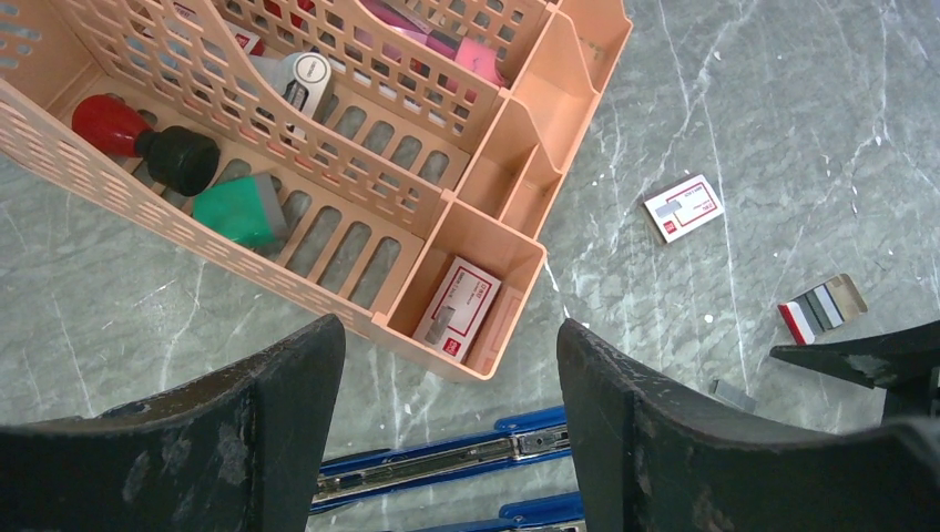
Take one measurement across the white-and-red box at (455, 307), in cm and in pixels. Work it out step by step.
Actual size ≈ 3.6 cm
Endpoints: (435, 297), (481, 321)
Size in the image = √((481 − 435)² + (321 − 297)²) = 52 px
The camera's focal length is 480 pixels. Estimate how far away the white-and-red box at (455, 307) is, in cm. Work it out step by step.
Depth = focal length × actual size / size in the image = 480 × 3.6 / 52 = 33.2 cm
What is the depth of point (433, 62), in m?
0.299
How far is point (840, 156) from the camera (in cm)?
47.0
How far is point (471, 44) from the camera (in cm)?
34.9
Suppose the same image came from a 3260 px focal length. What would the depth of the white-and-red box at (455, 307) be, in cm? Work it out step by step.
Depth = focal length × actual size / size in the image = 3260 × 3.6 / 52 = 225.7 cm
